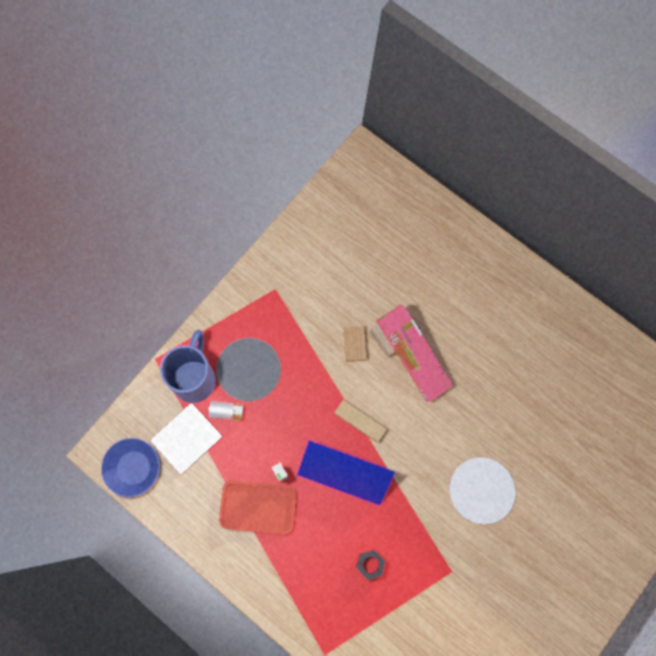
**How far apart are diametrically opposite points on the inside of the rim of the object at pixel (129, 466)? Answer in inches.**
About 3 in.

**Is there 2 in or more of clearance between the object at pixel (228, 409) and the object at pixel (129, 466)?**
Yes.

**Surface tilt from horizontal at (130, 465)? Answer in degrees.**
About 0°.

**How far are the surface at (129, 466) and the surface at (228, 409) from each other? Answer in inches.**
About 7 in.

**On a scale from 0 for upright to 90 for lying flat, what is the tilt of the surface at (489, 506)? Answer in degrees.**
About 90°.

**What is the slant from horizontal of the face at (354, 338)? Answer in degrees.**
About 0°.

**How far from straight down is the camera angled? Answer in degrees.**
About 14°.

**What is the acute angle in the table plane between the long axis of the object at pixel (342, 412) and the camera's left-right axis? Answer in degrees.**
About 34°.

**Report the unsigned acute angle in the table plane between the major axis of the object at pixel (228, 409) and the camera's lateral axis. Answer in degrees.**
About 7°.

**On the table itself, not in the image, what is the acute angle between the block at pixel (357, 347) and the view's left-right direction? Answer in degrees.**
About 86°.

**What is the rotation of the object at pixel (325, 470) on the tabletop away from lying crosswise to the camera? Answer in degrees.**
About 19°.

